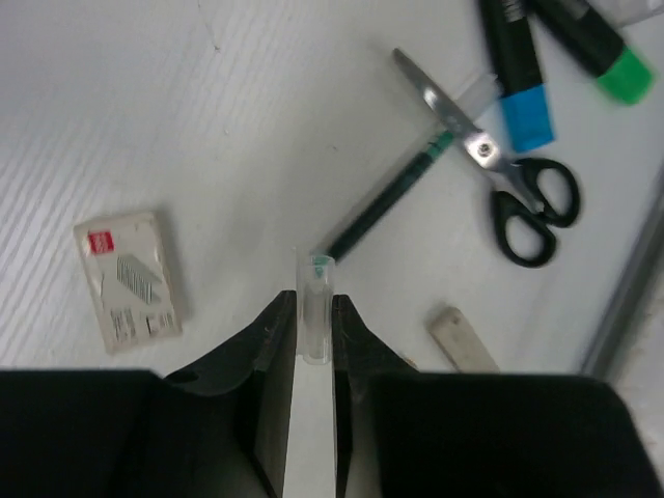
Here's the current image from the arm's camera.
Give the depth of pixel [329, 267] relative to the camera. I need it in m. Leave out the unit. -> 0.140
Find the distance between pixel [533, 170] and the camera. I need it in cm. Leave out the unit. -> 22.7
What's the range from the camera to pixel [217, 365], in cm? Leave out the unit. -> 8.1
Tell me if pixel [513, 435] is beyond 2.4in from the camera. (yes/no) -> no
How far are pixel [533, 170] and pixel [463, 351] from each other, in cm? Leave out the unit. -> 11.0
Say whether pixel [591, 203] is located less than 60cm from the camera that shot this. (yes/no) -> yes
